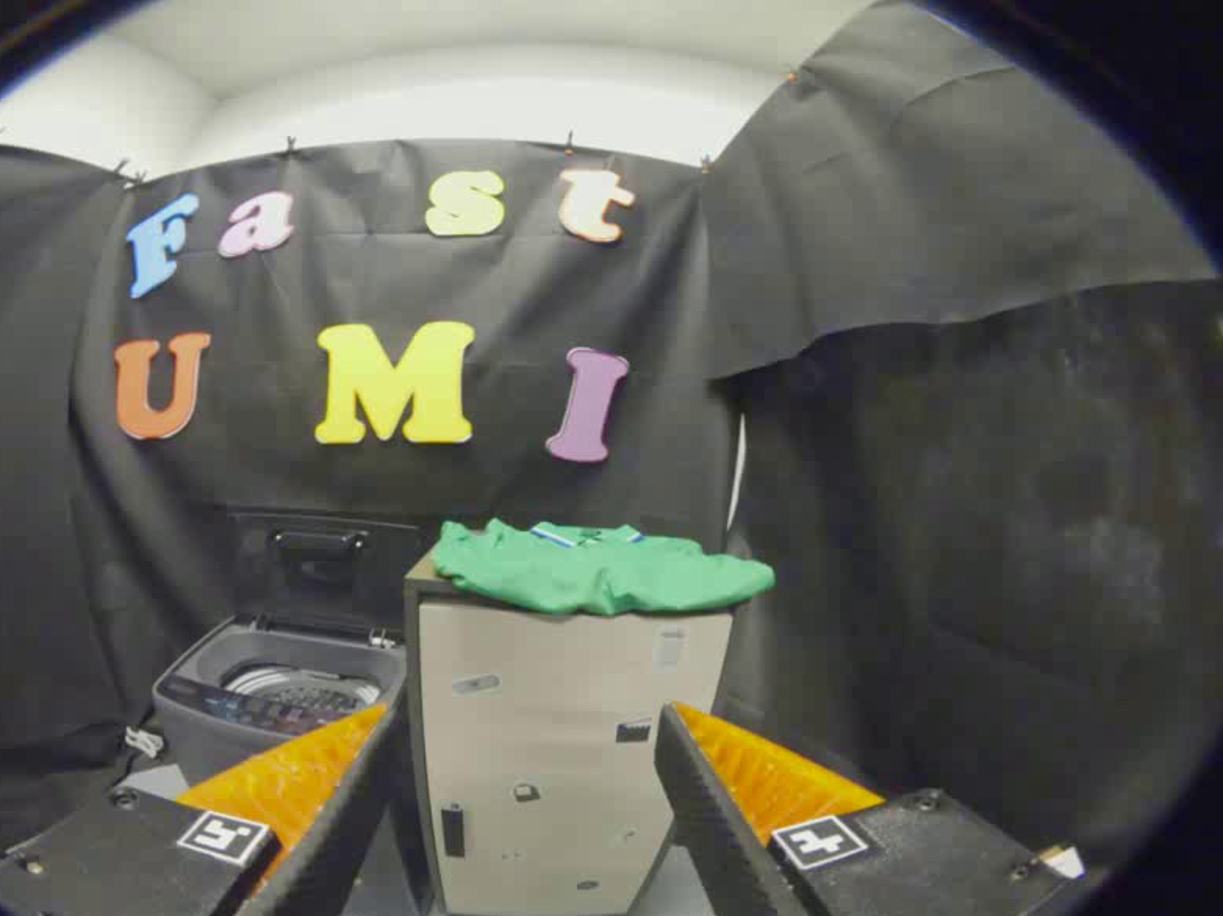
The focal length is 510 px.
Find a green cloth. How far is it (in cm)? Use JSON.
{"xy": [551, 568], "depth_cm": 59.7}
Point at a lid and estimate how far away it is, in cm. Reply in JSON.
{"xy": [321, 563], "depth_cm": 112.6}
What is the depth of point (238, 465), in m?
1.057
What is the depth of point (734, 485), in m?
1.132
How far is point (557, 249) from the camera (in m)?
1.051
